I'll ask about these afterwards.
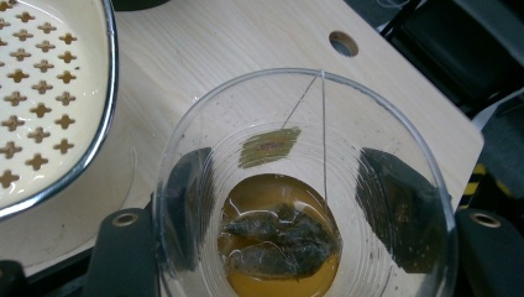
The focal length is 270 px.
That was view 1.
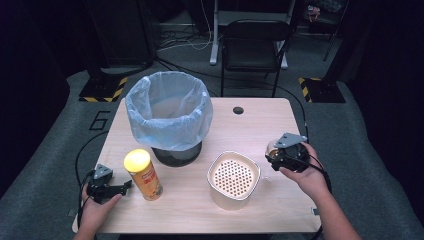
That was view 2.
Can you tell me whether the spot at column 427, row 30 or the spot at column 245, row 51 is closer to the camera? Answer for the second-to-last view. The spot at column 245, row 51
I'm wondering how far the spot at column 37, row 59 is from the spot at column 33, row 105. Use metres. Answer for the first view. 0.027 m
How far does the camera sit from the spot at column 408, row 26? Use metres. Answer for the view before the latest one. 0.919 m
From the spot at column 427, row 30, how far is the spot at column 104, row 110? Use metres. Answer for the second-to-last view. 1.098 m
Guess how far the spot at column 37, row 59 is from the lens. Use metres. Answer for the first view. 0.132 m
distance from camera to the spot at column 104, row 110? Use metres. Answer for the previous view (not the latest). 0.104 m
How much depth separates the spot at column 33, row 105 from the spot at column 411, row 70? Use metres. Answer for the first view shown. 0.294 m
